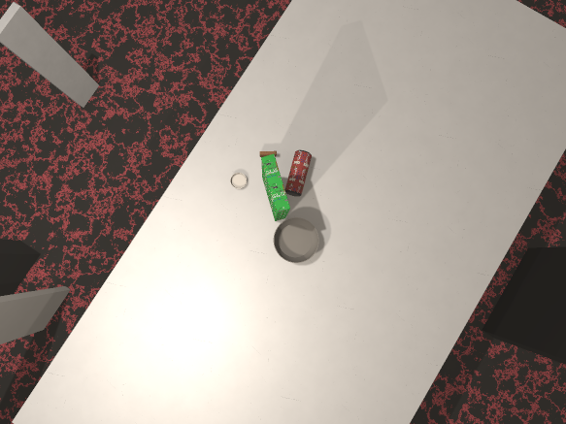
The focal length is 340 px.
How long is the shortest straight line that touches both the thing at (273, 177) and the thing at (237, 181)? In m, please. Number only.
0.049
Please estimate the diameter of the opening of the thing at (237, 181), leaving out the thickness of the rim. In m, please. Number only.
0.049
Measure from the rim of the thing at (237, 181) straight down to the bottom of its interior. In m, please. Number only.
0.010
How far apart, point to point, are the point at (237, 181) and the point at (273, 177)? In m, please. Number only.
0.257
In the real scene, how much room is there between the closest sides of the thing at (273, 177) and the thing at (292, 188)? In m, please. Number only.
0.020
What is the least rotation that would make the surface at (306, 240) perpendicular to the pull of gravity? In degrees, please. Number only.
2
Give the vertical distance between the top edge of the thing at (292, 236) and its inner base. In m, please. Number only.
0.037
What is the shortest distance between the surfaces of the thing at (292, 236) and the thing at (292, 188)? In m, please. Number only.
0.068
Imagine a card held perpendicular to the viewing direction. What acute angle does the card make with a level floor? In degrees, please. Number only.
8
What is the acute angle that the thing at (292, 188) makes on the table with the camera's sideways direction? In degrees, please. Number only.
75
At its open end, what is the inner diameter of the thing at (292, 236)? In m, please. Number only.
0.131
